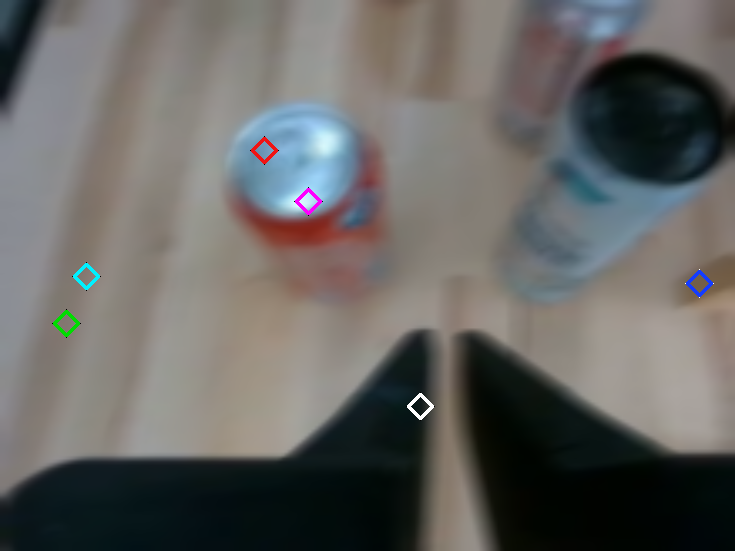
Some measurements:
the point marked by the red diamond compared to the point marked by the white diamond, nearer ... the point marked by the white diamond
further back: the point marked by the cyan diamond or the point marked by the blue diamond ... the point marked by the cyan diamond
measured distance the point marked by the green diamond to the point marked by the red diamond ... 197 mm
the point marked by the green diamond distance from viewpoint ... 320 mm
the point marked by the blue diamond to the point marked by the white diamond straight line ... 282 mm
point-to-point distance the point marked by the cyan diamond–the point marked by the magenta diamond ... 201 mm
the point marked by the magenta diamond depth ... 201 mm
